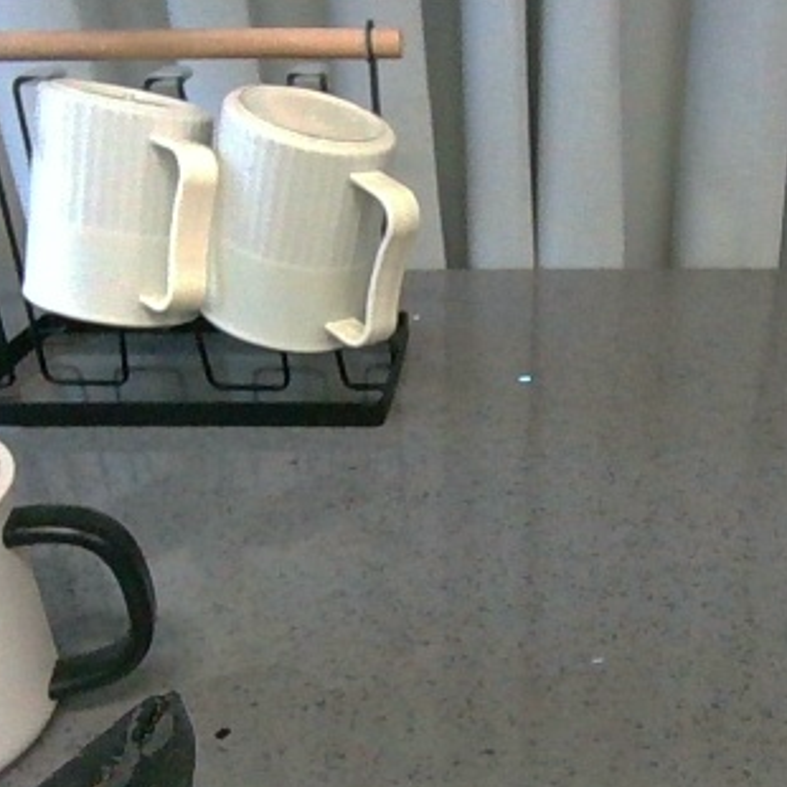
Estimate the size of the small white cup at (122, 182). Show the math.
Physical size ≈ 10.2 cm
Edges: (113, 326), (129, 90)
Size in pixels = √((129 − 113)² + (326 − 90)²) = 237 px
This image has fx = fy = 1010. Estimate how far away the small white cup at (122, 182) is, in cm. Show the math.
Distance from the camera = focal length × physical size ÷ size in pixels = 1010 × 10.2 ÷ 237 = 43.5 cm
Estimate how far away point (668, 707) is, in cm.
32.8
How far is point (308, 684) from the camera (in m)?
0.34
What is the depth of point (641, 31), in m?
0.66
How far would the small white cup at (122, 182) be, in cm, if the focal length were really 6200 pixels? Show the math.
Distance from the camera = focal length × physical size ÷ size in pixels = 6200 × 10.2 ÷ 237 = 266.8 cm
